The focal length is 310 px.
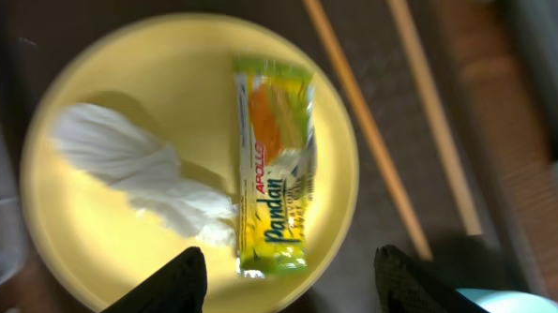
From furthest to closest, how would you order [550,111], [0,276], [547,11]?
[550,111], [547,11], [0,276]

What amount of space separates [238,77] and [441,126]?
157 mm

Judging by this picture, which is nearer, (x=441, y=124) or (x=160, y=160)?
(x=160, y=160)

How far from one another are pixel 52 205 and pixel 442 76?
0.276 m

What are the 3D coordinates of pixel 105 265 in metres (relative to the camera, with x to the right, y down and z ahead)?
(-0.099, 0.062, 0.175)

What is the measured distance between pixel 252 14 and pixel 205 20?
0.039 m

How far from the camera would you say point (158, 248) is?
0.185m

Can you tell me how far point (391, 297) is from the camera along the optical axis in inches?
3.02

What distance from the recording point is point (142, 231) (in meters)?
0.184

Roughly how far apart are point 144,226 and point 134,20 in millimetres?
132

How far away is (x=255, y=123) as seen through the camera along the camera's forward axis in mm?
193

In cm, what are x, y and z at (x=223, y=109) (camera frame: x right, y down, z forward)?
(-3.6, -3.1, 19.9)

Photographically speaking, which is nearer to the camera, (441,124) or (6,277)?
(6,277)

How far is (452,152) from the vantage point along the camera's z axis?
229 millimetres

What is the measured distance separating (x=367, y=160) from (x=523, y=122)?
0.492 feet

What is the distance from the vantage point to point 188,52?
196 millimetres

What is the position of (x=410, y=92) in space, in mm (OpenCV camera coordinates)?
(101, -49, 229)

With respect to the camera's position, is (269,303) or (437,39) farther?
(437,39)

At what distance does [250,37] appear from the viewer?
0.644 ft

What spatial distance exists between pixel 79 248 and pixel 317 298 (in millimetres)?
146

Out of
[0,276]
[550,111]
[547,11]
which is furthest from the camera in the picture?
[550,111]

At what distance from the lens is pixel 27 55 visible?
186mm

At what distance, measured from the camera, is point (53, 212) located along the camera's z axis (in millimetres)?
168
